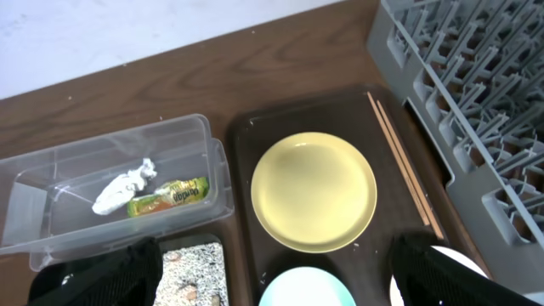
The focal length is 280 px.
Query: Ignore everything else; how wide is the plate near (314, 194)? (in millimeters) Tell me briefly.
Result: 183 millimetres, roughly.
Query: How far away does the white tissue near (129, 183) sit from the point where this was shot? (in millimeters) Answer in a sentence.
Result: I'd say 423 millimetres.
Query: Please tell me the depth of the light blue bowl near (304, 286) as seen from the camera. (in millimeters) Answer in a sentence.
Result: I'd estimate 355 millimetres.
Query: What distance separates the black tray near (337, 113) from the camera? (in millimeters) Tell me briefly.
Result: 478 millimetres.
